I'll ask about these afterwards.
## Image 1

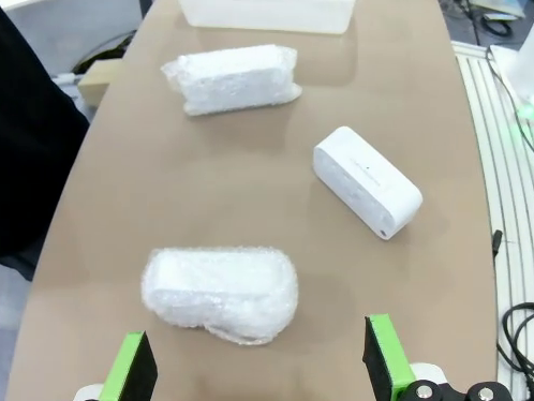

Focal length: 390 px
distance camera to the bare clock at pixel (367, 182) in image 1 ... 42.2 centimetres
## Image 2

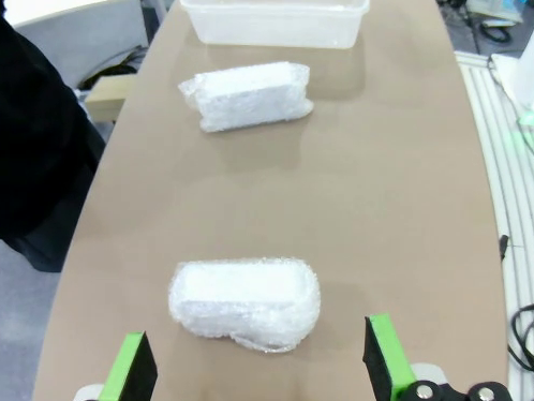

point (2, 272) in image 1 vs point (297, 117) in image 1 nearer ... point (297, 117) in image 1
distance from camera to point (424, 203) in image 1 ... 48.6 centimetres
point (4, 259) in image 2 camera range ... 154.6 centimetres
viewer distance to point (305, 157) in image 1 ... 52.5 centimetres
